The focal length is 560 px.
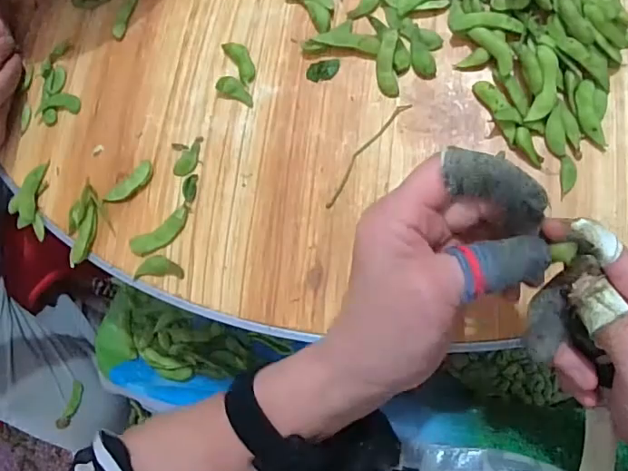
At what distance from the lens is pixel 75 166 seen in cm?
41.5

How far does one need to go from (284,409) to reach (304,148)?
180 mm

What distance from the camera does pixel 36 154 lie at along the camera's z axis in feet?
1.402

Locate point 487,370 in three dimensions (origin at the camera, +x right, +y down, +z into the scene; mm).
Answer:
(158, 127, 489)

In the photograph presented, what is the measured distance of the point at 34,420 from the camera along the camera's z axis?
625mm

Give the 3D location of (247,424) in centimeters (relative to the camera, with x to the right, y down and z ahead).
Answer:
(-3.7, 9.6, 27.4)

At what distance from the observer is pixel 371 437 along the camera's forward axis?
316 mm

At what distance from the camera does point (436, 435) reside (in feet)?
1.141

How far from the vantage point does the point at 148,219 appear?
39.1 centimetres

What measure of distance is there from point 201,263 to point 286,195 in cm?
7.5

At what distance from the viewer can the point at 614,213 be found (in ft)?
1.065

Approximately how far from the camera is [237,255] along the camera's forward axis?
37.2cm

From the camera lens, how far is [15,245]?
79.6 centimetres

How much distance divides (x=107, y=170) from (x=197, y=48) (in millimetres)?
114

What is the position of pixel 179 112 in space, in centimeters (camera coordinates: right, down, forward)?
(-10.2, -8.9, 40.0)
